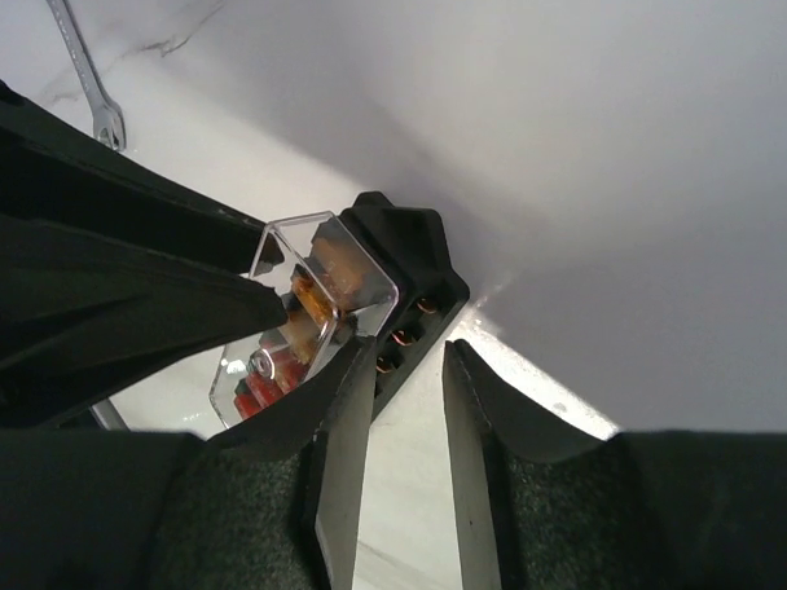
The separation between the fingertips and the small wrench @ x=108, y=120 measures 10.7 inches.
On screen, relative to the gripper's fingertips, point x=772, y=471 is lower.
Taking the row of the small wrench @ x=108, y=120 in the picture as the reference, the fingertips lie below it.
